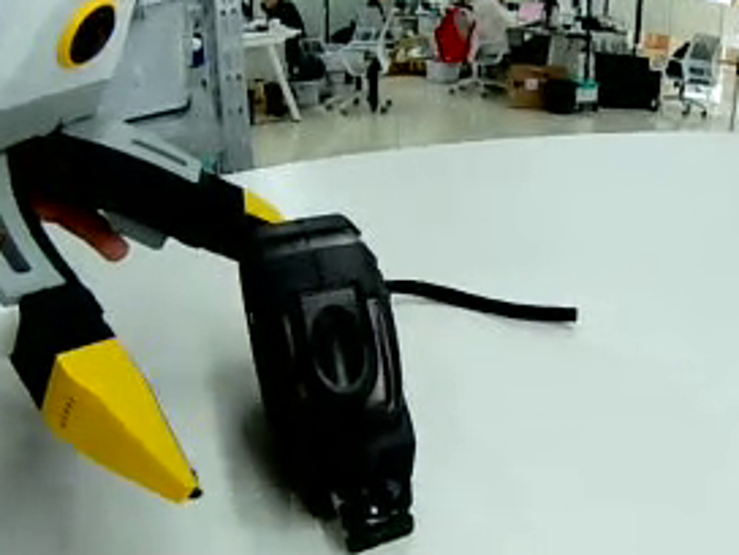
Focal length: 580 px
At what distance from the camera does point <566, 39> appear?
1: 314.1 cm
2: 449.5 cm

2

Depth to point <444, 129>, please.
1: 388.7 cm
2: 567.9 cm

1

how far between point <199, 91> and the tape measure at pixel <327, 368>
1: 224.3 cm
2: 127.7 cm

2

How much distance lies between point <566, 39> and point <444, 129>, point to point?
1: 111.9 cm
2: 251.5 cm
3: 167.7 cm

3

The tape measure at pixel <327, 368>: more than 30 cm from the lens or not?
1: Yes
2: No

2

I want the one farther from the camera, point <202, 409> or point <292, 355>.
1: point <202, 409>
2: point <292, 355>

1

